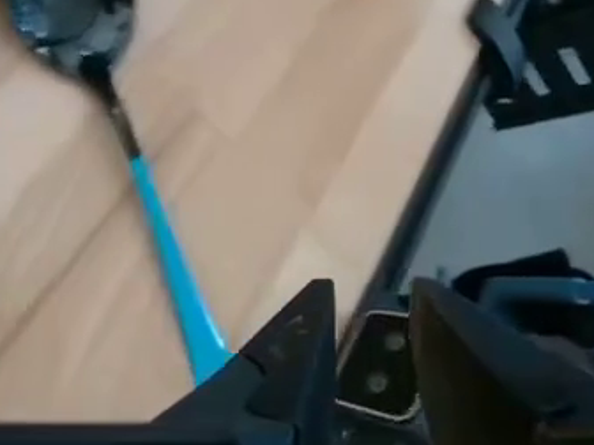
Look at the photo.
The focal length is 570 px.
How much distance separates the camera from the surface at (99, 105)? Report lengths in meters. 0.189 m
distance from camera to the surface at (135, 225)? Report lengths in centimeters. 19.4 cm
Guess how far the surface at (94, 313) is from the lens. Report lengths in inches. 7.2 in
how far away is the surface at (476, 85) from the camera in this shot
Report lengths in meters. 0.335 m
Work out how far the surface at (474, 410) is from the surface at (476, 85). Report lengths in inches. 11.7 in
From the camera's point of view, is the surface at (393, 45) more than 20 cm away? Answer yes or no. yes
